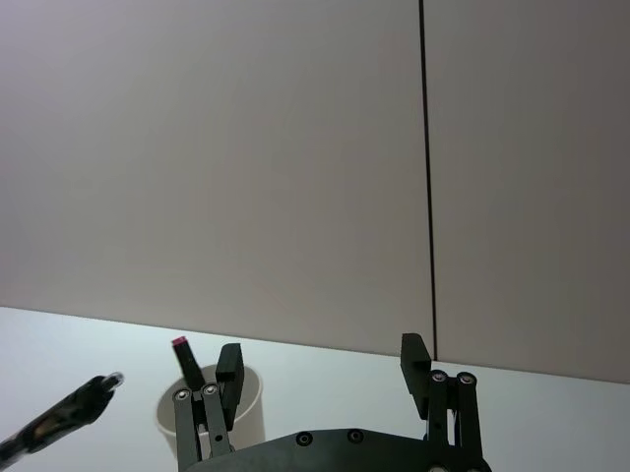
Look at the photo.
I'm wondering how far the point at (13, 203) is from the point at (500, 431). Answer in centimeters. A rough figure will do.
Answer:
approx. 86 cm
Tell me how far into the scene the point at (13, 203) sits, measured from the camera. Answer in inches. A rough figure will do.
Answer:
approx. 27 in
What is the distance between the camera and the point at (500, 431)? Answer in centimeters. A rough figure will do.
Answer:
approx. 45 cm
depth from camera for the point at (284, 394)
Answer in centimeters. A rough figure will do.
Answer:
approx. 53 cm
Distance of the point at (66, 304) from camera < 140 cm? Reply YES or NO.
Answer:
YES
